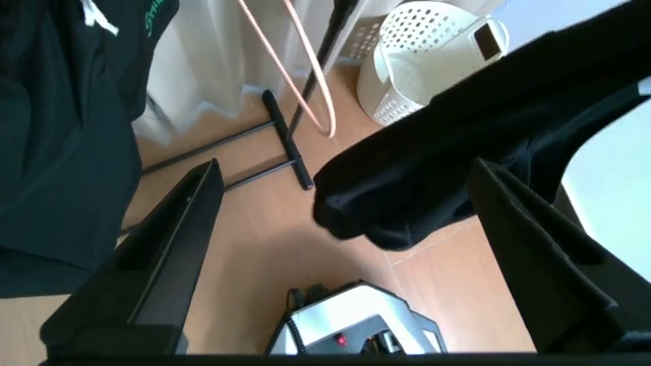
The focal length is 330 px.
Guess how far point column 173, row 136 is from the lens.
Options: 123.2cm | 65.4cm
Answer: 123.2cm
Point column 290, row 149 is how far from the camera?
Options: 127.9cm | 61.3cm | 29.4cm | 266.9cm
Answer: 127.9cm
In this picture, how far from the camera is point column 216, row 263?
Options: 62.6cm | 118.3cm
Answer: 118.3cm
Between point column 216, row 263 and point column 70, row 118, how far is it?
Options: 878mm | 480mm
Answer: 878mm
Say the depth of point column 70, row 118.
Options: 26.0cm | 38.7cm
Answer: 38.7cm
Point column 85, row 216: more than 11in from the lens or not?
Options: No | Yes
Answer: Yes
